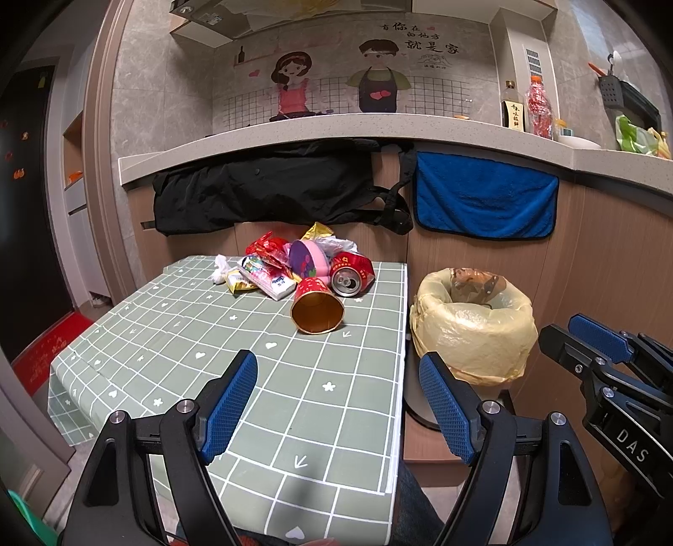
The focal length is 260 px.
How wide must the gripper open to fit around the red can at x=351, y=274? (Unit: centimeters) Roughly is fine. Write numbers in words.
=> eight centimetres
